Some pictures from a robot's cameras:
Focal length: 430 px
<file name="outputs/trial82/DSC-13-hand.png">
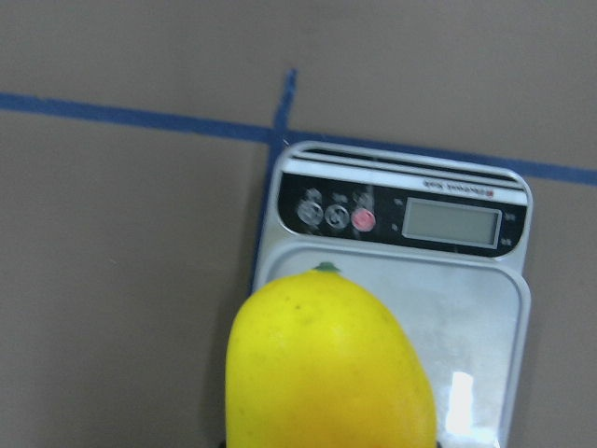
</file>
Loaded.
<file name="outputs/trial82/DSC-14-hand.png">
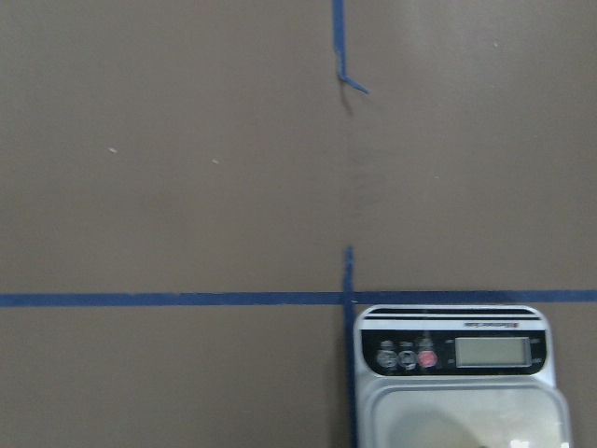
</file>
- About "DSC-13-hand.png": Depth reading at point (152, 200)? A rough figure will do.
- 0.24 m.
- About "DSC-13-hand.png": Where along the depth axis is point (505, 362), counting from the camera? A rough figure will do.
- 0.23 m.
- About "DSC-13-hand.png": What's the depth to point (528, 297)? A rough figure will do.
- 0.23 m.
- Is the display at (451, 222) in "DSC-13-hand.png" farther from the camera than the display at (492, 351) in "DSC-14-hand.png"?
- No.
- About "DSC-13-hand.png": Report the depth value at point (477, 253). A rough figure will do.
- 0.24 m.
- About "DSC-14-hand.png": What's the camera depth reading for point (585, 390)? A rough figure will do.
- 0.34 m.
